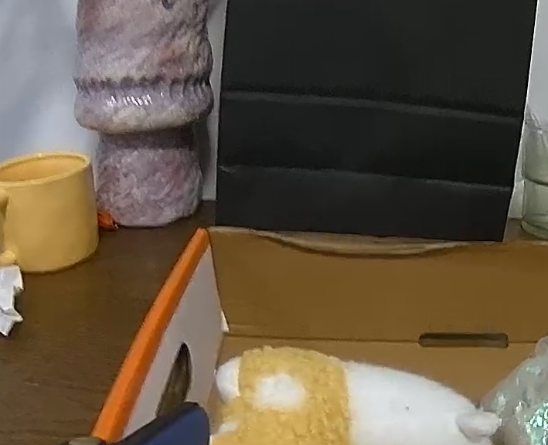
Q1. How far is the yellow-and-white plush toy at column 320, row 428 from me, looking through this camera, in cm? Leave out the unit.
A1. 20.9

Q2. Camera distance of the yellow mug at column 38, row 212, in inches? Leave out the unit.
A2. 17.1

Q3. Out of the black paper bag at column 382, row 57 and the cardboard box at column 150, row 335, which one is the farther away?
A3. black paper bag

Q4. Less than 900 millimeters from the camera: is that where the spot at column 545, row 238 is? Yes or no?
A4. Yes

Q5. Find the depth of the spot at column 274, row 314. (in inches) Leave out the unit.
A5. 13.9

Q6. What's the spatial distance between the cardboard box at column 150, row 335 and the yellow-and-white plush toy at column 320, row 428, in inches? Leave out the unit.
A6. 3.1

